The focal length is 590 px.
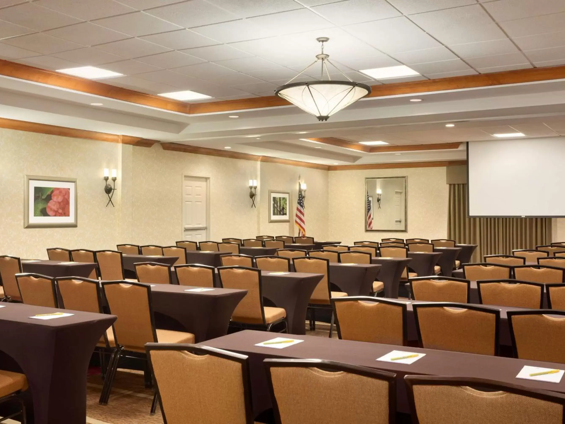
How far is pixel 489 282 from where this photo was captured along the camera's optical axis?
4338 millimetres

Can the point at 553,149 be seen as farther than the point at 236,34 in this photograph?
Yes

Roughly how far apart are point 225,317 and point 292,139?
322 inches

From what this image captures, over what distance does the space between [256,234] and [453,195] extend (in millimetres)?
5620

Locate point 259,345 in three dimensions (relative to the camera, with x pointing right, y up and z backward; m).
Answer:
(-0.11, -0.60, -2.66)

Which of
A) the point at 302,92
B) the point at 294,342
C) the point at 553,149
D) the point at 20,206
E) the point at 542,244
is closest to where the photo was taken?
the point at 294,342

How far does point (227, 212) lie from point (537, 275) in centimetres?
902

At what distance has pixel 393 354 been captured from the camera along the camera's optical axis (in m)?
2.53

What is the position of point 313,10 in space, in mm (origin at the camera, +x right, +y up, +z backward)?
(264, 1691, -4958)

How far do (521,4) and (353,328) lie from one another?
10.4 ft

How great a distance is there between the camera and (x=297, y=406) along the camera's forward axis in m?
2.00

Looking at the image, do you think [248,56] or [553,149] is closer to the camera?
[248,56]

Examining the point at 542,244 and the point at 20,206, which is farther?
the point at 542,244

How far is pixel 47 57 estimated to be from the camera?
6.51 metres

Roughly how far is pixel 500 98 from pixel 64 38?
5516mm

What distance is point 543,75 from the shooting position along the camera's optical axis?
23.3ft

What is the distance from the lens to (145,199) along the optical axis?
1137cm

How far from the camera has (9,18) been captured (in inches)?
204

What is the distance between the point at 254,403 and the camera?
2.65m

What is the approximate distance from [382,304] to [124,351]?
2.17 meters

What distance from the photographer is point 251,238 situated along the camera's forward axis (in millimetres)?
14091

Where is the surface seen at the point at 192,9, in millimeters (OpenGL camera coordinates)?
(-750, 1691, -4923)

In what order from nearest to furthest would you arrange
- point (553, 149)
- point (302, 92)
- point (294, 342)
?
point (294, 342), point (302, 92), point (553, 149)
